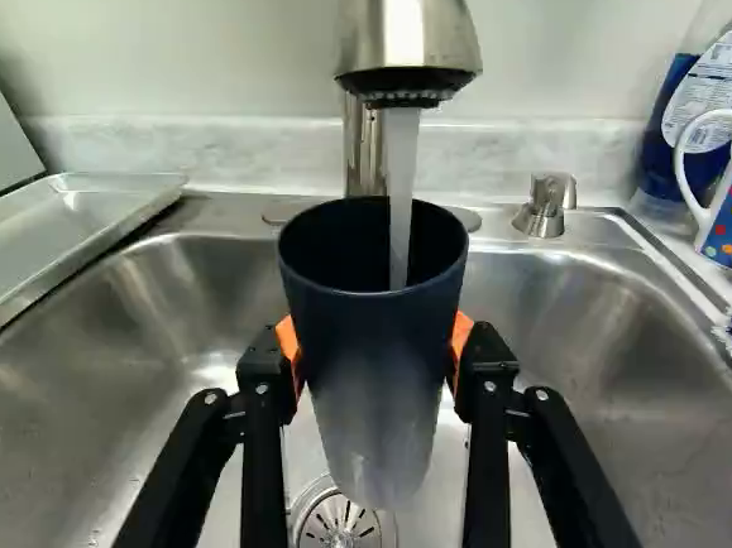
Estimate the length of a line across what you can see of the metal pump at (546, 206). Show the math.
True size ≈ 7.1 cm
Opposite edges: (534, 237), (561, 172)
Size in pixels = √((561 - 534)² + (237 - 172)²) = 70 px
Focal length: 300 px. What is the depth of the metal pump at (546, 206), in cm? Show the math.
Depth = focal length · true size / size in pixels = 300 · 7.1 / 70 = 30.4 cm
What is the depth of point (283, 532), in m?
0.08
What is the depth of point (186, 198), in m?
0.41
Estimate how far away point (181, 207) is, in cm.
39.3
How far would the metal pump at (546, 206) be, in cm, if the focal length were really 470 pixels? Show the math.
Depth = focal length · true size / size in pixels = 470 · 7.1 / 70 = 47.7 cm
